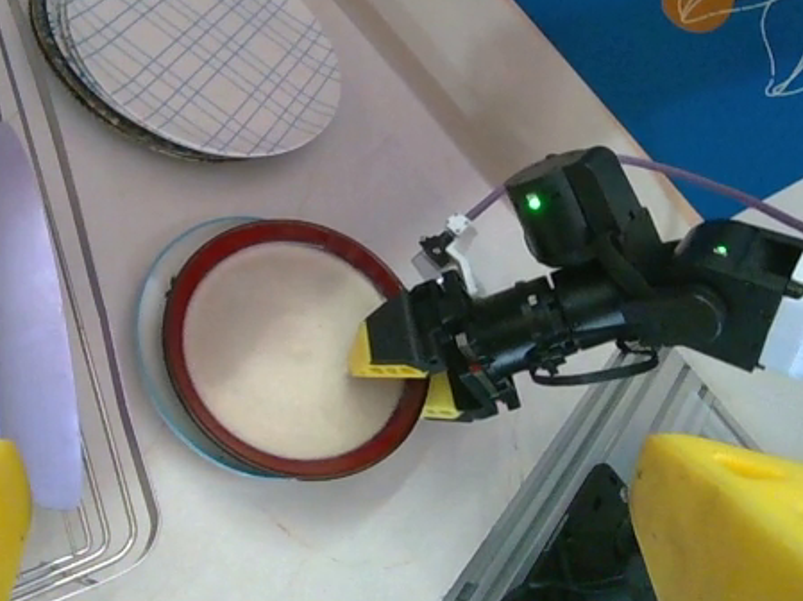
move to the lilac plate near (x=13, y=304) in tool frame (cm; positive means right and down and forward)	-12.5, 8.4, 16.8
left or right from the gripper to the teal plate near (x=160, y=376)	left
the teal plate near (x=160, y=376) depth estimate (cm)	48.7
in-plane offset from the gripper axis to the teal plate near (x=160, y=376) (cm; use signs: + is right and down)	-11.3, 24.2
